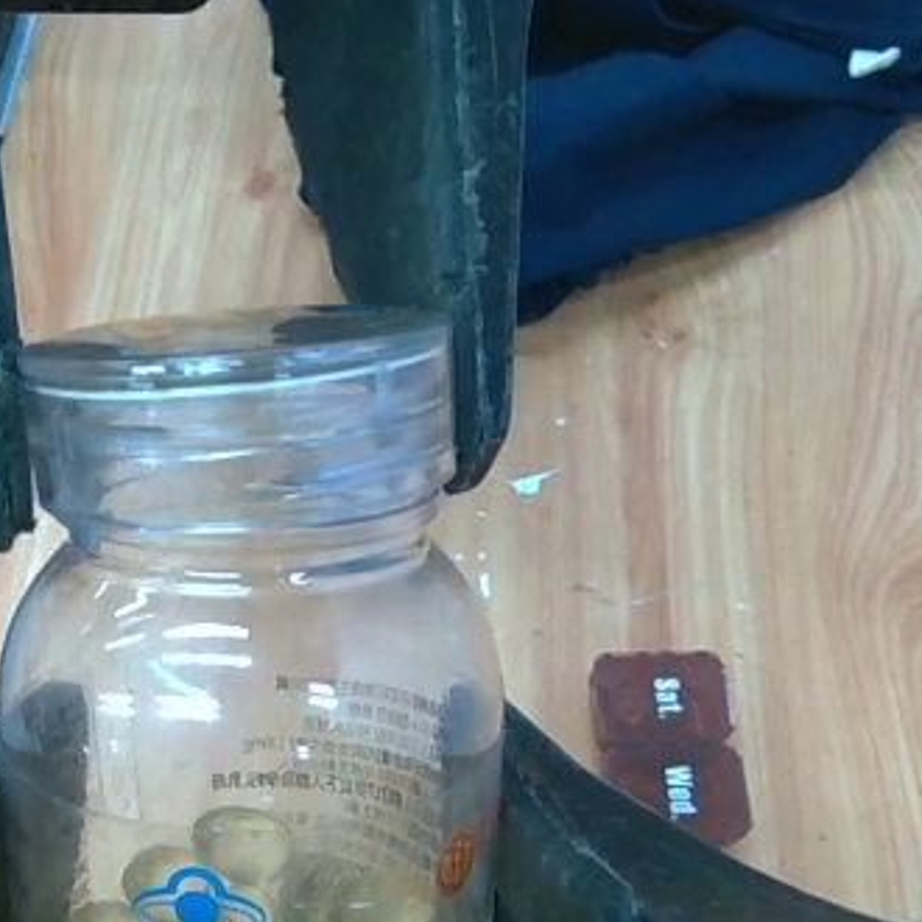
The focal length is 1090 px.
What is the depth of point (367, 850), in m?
0.092
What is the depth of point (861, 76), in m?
0.395
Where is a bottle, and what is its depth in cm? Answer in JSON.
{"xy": [252, 691], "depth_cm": 8.7}
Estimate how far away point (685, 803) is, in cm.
31.0
